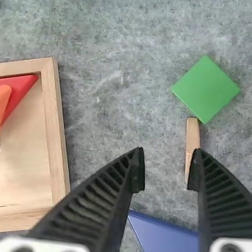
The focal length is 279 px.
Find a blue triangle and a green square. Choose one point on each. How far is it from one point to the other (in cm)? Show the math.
Blue triangle: at (166, 234), depth: about 19.5 cm
Green square: at (204, 88), depth: about 19.8 cm
Offset across the image: about 10.5 cm
Depth offset = 19.8 - 19.5 = 0.3 cm
Distance = sqrt(offset across the image^2 + depth offset^2) = sqrt(10.5^2 + 0.3^2) = 10.5 cm
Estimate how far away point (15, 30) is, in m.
0.216
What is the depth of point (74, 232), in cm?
7.8
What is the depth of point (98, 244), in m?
0.074
